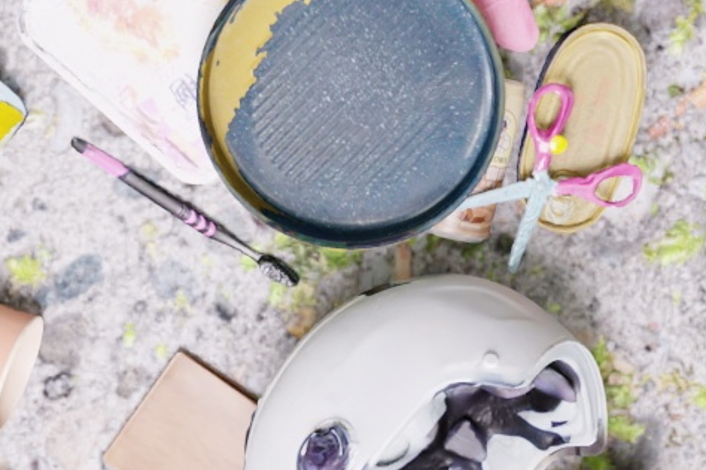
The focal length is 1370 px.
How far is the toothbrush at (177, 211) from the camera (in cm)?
96.4
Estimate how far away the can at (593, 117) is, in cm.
95.7
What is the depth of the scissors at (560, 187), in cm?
92.6
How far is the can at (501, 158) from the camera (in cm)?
95.0
